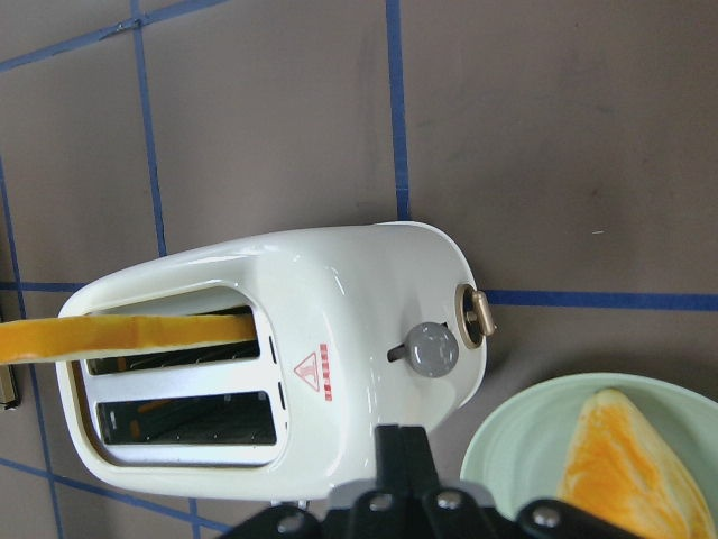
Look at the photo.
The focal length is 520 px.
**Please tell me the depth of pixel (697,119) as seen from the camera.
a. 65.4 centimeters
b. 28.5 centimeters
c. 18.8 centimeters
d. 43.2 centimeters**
b

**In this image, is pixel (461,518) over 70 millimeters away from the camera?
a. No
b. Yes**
b

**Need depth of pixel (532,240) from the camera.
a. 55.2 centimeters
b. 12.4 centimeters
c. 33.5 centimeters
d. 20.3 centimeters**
c

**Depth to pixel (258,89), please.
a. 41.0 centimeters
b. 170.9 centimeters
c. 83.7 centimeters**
a

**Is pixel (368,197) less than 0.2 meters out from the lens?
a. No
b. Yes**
a

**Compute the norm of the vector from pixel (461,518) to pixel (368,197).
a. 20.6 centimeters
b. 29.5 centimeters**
b

